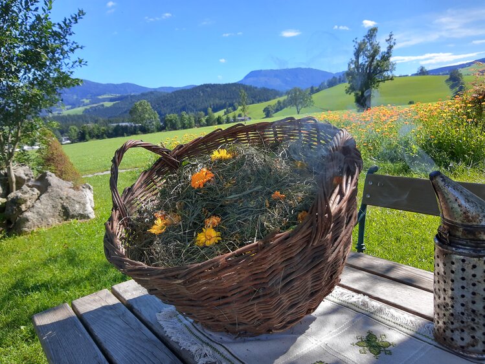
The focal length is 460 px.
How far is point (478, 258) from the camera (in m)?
0.72
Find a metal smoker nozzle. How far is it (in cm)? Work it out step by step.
Position in the image: (459, 207)
Edge pixels: (433, 171), (482, 239)
Apparent size = √((482 - 433)² + (239 - 171)²) = 84 px
Actual size ≈ 13.2 cm
Depth = focal length · actual size / apparent size = 460 · 13.2 / 84 = 72.3 cm
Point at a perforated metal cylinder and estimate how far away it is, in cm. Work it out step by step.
Position in the image: (459, 297)
Edge pixels: (452, 241), (465, 355)
Apparent size = √((465 - 452)² + (355 - 241)²) = 115 px
Actual size ≈ 18.7 cm
Depth = focal length · actual size / apparent size = 460 · 18.7 / 115 = 74.8 cm
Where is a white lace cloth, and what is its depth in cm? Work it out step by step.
Position in the image: (320, 336)
Edge pixels: (172, 339), (465, 359)
Apparent size = √((465 - 172)² + (359 - 339)²) = 294 px
Actual size ≈ 54.6 cm
Depth = focal length · actual size / apparent size = 460 · 54.6 / 294 = 85.4 cm
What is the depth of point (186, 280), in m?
0.70
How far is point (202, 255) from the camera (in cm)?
81.6
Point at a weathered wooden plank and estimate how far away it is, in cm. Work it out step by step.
Position in the image: (407, 193)
Edge pixels: (364, 192), (484, 197)
Apparent size = √((484 - 364)² + (197 - 192)²) = 120 px
Actual size ≈ 37.2 cm
Depth = focal length · actual size / apparent size = 460 · 37.2 / 120 = 142.6 cm
